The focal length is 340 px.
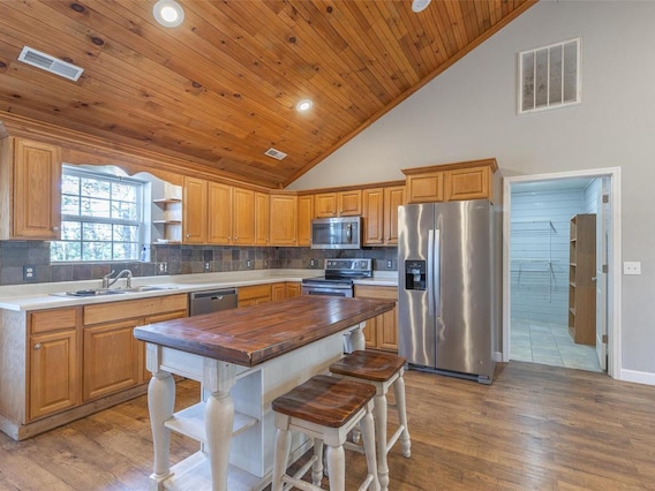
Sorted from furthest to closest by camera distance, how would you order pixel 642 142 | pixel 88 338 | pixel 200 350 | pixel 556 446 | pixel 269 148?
pixel 269 148, pixel 642 142, pixel 88 338, pixel 556 446, pixel 200 350

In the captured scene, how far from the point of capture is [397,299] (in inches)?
156

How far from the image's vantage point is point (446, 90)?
4.26 meters

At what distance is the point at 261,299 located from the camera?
14.3ft

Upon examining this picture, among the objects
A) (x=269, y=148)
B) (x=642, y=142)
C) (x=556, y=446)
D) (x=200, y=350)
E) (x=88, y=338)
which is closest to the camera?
(x=200, y=350)

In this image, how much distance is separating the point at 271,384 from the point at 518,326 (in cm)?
534

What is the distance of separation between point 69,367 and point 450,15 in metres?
4.71

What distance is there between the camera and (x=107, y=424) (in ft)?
8.62

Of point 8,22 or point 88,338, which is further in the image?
point 88,338

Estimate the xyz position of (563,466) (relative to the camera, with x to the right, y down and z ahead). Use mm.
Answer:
(1443, 1349, 2034)

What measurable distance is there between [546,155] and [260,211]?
11.9 feet

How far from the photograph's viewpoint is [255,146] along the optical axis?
4473 mm

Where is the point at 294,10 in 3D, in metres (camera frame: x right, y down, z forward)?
(-0.27, -1.98, 2.88)

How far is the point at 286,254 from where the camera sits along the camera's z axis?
555 centimetres

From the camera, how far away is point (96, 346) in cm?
279

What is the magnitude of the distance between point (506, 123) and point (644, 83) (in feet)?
4.07

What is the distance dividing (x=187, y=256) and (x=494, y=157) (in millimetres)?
3884

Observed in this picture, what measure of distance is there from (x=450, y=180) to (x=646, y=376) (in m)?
2.72

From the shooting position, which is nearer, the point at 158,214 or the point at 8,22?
the point at 8,22

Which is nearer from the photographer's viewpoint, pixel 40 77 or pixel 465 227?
pixel 40 77

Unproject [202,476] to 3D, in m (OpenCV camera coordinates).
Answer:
(-0.67, 1.24, 1.86)

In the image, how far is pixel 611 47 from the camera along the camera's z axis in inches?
134

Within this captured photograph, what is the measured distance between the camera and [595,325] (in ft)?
14.9
